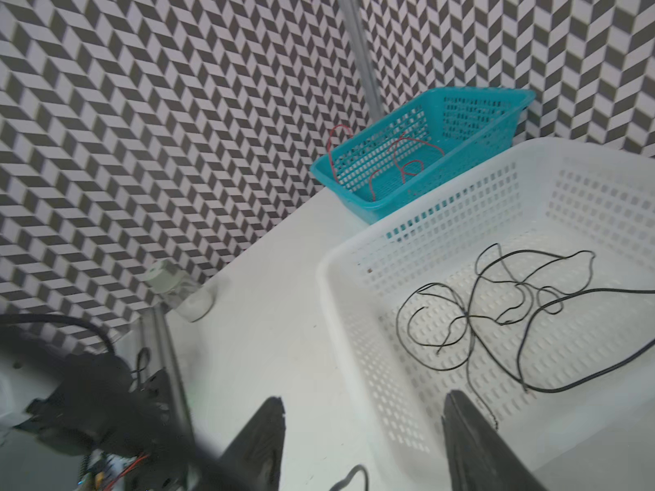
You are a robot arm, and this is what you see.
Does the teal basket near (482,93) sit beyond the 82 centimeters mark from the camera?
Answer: No
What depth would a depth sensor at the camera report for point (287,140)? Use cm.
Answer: 71.1 centimeters
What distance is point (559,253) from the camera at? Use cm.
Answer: 34.1 centimeters
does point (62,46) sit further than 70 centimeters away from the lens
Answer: No
